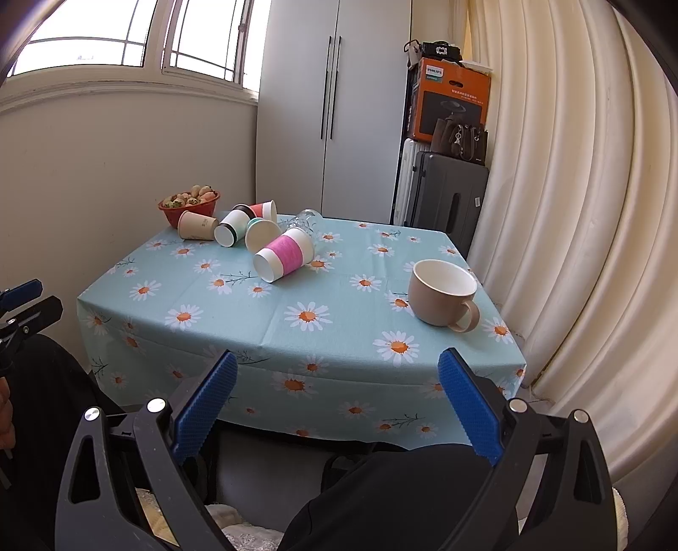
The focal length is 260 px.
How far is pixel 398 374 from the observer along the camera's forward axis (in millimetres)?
301

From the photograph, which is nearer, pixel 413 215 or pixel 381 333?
pixel 381 333

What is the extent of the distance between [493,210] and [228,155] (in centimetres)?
150.1

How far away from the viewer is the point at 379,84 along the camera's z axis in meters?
1.320

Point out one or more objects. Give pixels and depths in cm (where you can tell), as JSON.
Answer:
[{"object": "beige mug", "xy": [443, 292]}, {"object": "pink-banded cup", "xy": [285, 257], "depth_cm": 41.5}]

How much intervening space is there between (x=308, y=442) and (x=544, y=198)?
112.8 cm

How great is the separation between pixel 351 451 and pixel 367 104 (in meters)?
1.801

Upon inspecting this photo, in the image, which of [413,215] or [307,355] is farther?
[413,215]

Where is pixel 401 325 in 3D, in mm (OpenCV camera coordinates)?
(93, 62, 359)

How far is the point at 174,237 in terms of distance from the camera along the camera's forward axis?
56.8cm

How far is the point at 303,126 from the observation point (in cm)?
152.4

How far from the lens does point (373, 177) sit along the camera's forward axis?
5.482 ft

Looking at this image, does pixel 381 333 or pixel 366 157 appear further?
pixel 366 157

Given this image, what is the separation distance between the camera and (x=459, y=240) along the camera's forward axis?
1314mm

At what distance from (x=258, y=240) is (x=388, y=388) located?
0.353 m

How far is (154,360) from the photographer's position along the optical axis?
35.4 cm

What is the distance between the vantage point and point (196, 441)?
6.6 centimetres

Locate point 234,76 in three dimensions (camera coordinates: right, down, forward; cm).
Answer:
(-62.8, -127.1, 114.9)
